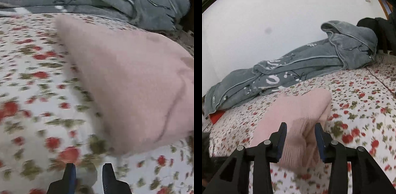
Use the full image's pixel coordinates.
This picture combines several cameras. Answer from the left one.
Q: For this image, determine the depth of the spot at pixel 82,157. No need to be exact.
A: 13 centimeters
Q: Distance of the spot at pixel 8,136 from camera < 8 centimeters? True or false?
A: False
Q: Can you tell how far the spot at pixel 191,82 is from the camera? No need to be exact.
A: 18 centimeters
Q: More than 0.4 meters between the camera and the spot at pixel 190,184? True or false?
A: False
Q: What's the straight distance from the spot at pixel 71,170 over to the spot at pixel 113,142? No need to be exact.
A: 7 centimeters
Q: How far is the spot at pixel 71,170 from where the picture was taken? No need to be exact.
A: 10 centimeters
